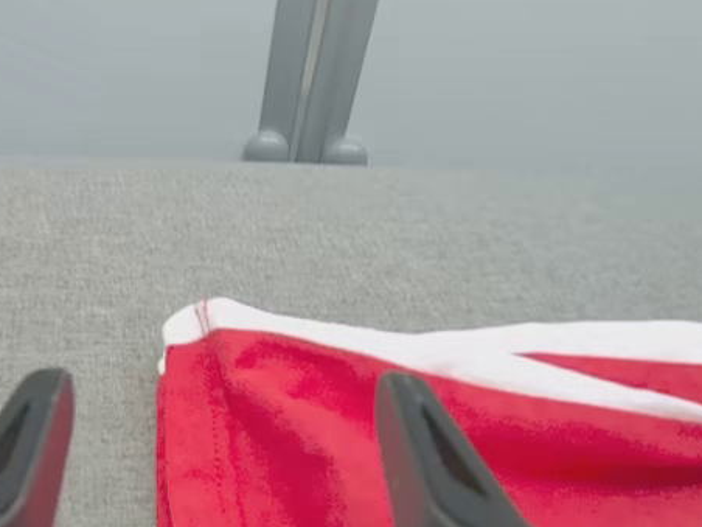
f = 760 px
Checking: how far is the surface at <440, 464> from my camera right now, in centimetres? Approx. 9.1 cm.
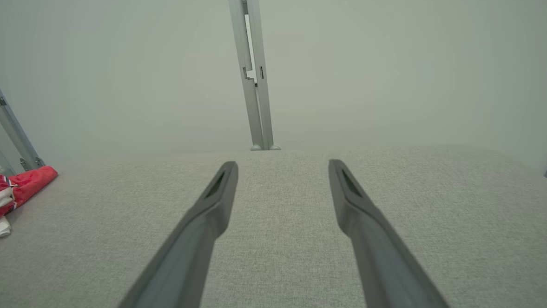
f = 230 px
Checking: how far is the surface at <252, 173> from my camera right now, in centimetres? Approx. 39.5 cm.
